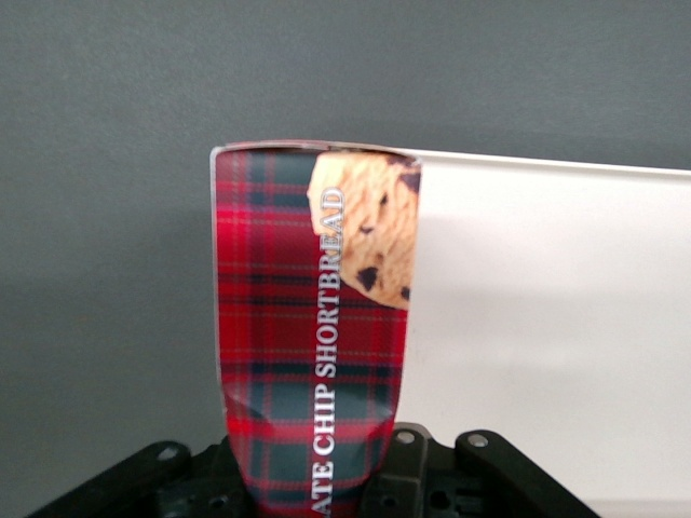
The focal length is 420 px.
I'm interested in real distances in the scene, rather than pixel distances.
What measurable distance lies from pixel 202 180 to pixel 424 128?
14.8 cm

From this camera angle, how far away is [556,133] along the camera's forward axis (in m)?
0.28

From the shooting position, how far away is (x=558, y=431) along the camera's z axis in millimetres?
325

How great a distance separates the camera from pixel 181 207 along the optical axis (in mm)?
268

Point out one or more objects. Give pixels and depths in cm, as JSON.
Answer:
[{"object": "red plaid box", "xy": [313, 324], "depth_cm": 7.7}]

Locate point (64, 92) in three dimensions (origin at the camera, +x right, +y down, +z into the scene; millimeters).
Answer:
(-170, -103, 249)

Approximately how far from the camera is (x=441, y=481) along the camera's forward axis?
0.10 metres

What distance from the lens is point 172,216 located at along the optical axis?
0.880 ft

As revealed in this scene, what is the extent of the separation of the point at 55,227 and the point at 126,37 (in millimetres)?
124

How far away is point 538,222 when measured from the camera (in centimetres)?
29.3

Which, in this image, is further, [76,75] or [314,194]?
[76,75]

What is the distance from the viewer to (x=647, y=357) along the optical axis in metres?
0.32

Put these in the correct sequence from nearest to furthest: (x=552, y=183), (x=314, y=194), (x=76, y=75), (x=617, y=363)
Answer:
1. (x=314, y=194)
2. (x=76, y=75)
3. (x=552, y=183)
4. (x=617, y=363)

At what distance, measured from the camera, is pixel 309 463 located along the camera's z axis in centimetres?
8.1

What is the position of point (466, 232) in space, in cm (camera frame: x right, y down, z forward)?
(8.2, -2.2, 28.9)

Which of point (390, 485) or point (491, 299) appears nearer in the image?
point (390, 485)

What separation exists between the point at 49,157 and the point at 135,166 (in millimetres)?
50

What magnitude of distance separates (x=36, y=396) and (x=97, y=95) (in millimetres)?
201
